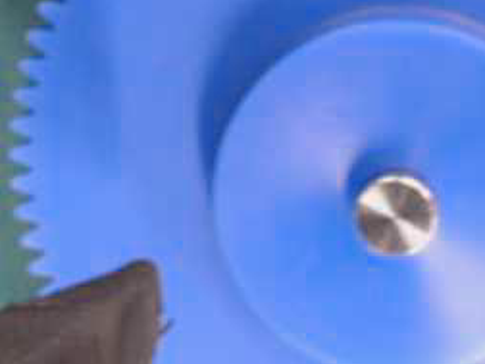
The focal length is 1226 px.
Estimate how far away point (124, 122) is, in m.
0.188
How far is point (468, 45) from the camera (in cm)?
17.4
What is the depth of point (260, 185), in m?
0.181
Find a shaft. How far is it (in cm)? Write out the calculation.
Pixel: (395, 212)
Endpoints: (397, 172), (397, 254)
Apparent span = 254 − 172 = 82 px
True span ≈ 1.2 cm
Distance from the camera = focal length × true span ÷ apparent span = 1226 × 1.2 ÷ 82 = 17.9 cm
